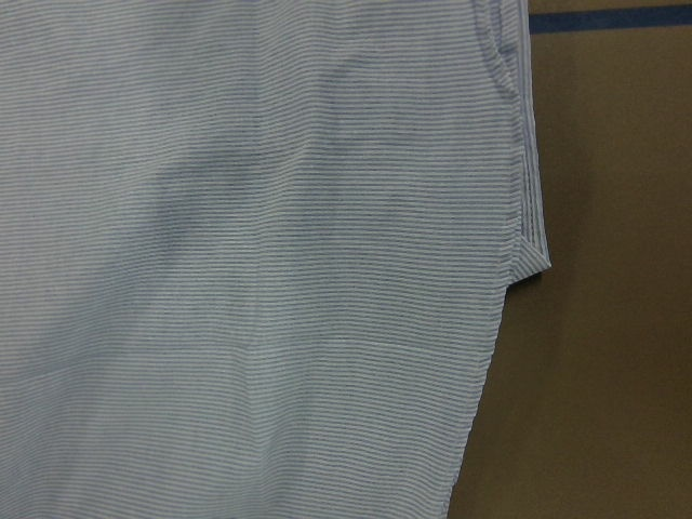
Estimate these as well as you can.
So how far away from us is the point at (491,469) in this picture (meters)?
Somewhere near 0.265 meters.
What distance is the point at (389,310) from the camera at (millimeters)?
257 millimeters.
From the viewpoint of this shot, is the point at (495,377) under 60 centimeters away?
Yes.
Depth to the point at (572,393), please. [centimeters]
The depth is 25.8 centimeters.
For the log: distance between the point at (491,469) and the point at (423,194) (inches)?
It comes to 5.9 inches.
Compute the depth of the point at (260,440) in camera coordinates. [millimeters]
Estimated at 265 millimeters.
